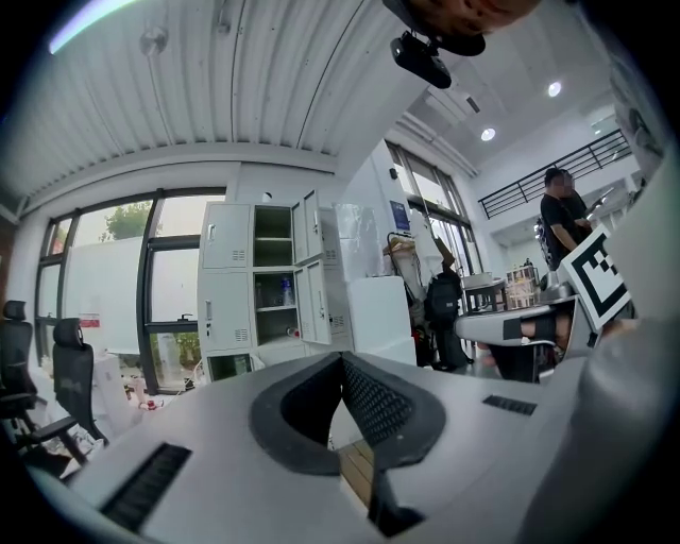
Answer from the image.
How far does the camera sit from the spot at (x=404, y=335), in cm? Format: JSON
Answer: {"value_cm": 115.1}
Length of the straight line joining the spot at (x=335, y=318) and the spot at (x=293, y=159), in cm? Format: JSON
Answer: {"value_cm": 175.0}
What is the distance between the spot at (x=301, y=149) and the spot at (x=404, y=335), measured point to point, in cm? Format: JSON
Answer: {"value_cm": 225.4}
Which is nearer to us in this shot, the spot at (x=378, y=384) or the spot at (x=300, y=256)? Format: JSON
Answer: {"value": "spot at (x=378, y=384)"}
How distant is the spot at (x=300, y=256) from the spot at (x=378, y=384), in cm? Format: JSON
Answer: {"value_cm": 94.1}
